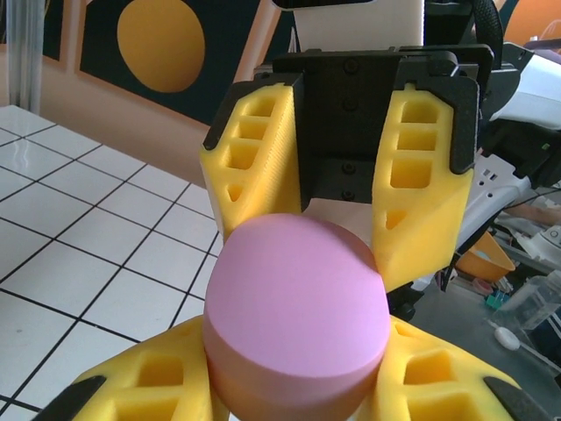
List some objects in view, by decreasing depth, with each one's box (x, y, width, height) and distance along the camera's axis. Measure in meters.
- orange plastic bowl: [457, 232, 58, 50]; 0.897 m
- teal plastic object: [486, 291, 24, 19]; 0.826 m
- clear plastic container: [490, 271, 71, 101]; 0.742 m

